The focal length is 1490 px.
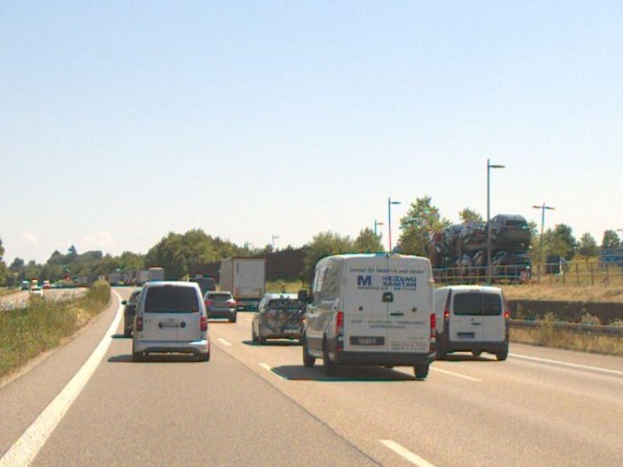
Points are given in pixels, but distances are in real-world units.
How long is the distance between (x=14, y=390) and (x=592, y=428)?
9.73 meters

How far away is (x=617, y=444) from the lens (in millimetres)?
16307

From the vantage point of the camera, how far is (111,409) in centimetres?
1977

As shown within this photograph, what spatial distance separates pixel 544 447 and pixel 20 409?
7380 mm

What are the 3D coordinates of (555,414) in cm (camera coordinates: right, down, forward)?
(321, 230, 2001)

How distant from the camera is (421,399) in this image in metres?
22.7

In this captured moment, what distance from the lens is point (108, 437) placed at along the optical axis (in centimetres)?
1575

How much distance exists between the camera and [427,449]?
15.3 meters

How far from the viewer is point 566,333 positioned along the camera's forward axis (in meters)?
48.4

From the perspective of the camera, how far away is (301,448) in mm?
15285

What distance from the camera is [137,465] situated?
13412 mm

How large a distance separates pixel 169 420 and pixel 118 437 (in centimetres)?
247

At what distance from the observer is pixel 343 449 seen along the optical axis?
15.2m

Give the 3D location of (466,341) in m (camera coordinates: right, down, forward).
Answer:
(3.74, 2.50, 36.44)

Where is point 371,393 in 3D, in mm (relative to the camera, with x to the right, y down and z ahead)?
(958, 2451, 23950)
